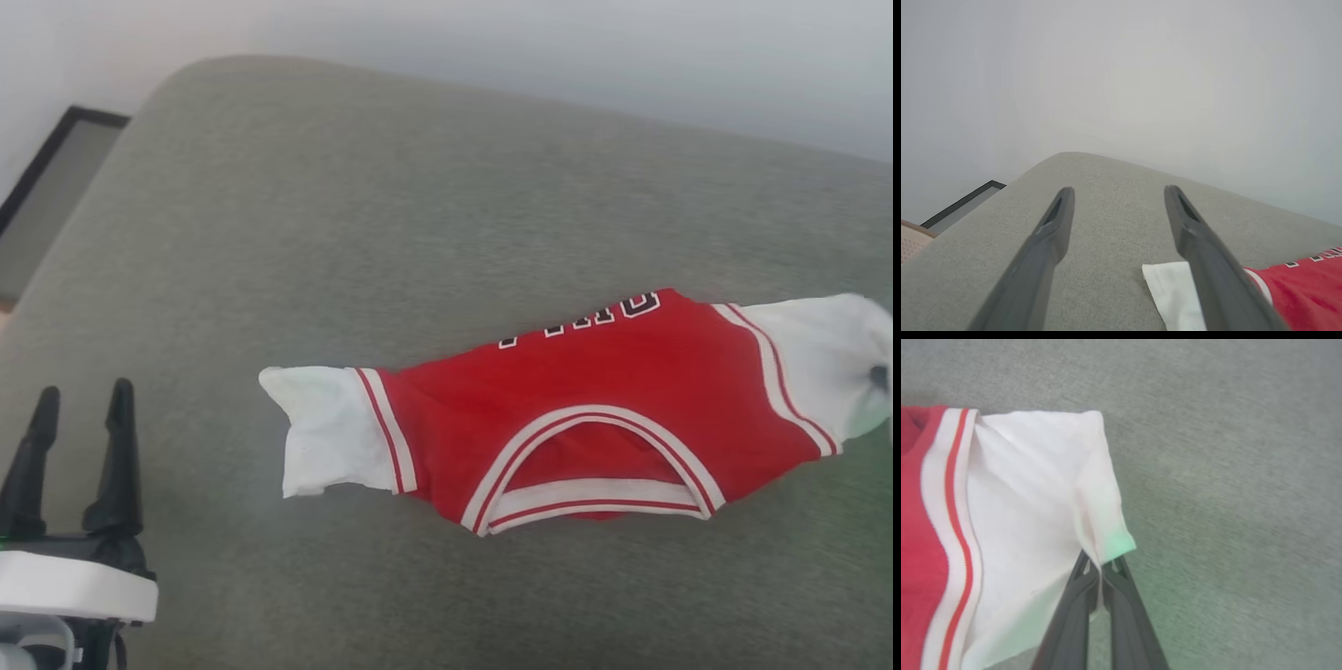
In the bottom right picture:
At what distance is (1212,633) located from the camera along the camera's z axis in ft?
0.494

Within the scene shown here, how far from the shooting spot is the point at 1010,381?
162mm

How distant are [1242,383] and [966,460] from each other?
19.9 cm

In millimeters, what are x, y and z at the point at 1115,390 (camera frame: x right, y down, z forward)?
(-4, -84, 167)

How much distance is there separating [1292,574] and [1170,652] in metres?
0.094

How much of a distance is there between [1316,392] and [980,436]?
9.56 inches

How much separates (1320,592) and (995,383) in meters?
0.270

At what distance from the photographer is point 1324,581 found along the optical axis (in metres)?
0.161

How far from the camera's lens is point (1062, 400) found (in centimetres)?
16.2

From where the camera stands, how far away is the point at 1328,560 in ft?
0.536

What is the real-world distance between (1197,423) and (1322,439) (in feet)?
0.302

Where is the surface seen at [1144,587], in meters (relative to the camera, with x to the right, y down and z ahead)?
(0.015, 0.054, 0.150)

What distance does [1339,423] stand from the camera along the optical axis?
18.0cm

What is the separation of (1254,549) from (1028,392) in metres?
0.192

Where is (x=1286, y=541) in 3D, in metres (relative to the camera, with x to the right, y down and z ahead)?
(0.109, 0.024, 0.162)

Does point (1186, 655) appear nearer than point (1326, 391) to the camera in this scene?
Yes

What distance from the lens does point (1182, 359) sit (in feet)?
0.578

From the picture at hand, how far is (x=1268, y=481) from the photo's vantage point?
16.6 cm

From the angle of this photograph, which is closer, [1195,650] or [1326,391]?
[1195,650]

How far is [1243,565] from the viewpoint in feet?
0.515
